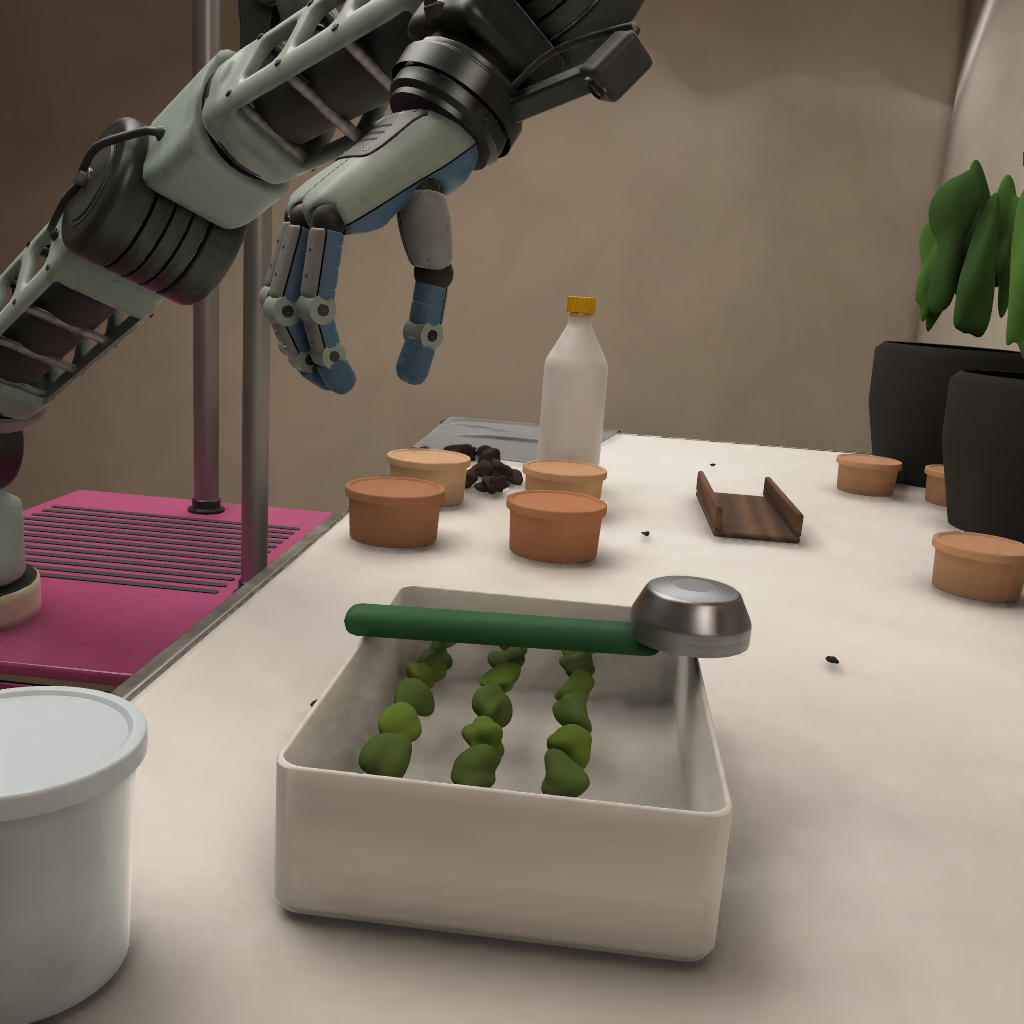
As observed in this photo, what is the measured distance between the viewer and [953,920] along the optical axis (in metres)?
0.453

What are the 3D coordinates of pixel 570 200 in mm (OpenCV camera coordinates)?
(182, -969, 3055)

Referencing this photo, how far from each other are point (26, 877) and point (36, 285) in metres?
0.596

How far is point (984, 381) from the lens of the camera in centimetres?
120.9

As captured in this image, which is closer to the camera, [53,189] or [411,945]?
[411,945]

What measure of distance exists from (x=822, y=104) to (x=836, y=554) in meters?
2.282

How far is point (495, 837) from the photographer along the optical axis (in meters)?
0.400

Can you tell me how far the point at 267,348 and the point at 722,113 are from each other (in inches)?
89.03

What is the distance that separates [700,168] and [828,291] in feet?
1.795

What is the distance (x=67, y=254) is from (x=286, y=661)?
368mm

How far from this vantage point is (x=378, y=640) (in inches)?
23.05

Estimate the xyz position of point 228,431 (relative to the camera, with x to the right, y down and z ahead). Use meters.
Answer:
(-0.959, -0.272, 3.321)

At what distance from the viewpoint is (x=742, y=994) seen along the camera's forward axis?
39.4cm

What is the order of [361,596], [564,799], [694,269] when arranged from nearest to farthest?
[564,799], [361,596], [694,269]

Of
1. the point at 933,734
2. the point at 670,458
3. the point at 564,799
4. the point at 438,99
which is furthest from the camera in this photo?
the point at 670,458

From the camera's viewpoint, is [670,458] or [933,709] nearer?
[933,709]

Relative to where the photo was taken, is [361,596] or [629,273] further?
[629,273]

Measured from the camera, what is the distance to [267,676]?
0.669 meters

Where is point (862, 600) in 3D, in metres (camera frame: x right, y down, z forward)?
(0.336, 0.085, 0.942)

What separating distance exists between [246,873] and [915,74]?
3.123m

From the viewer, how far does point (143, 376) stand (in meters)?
3.307

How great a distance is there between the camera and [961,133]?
9.222ft

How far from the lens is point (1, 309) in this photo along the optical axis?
0.871 meters
